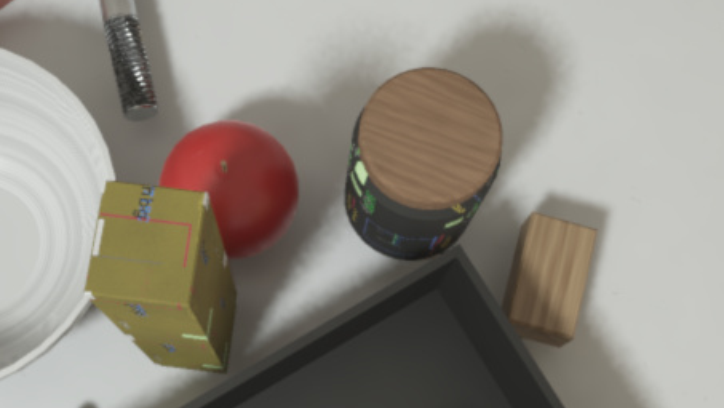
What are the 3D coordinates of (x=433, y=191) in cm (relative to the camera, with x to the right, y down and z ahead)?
(3.2, -0.6, 45.6)

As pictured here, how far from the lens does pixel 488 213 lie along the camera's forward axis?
1.861 feet

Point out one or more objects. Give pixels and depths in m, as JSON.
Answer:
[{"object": "block", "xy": [548, 279], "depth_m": 0.526}]

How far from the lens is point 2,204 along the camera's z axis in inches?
21.58

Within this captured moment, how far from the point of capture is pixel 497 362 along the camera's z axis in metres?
0.512

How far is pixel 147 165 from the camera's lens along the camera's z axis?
0.564 metres

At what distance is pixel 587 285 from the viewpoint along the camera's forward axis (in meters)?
0.559

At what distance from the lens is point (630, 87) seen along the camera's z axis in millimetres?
595

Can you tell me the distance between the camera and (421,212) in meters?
0.471

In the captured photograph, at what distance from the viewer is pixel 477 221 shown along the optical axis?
56.6 centimetres
